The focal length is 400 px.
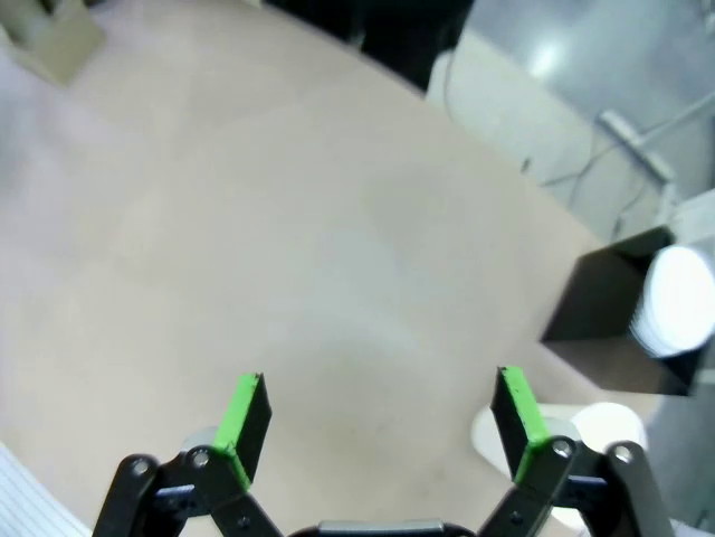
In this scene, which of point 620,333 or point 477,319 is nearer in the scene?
point 620,333

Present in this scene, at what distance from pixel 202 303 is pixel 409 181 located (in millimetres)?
234

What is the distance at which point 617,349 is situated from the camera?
0.968 ft

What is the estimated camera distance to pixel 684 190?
1583 mm

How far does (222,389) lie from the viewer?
1.150 ft

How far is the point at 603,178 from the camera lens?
149.0cm

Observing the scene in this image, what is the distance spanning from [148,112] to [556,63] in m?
1.864

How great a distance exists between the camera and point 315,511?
1.128ft

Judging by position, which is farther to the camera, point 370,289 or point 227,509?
point 370,289

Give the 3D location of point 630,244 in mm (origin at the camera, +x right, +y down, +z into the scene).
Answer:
(268, -32, 335)

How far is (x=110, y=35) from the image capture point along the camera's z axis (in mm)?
386

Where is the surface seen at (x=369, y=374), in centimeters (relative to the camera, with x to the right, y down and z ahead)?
(1.1, 8.9, 36.9)

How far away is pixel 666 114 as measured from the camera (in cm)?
165.7

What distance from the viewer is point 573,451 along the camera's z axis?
3.35 inches

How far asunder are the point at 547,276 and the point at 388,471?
260mm

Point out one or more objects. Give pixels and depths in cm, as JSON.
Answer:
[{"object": "black box", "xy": [608, 303], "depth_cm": 31.7}]

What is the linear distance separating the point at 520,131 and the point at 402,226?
1.338 metres

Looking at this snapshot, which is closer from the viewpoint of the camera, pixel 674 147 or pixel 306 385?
pixel 306 385
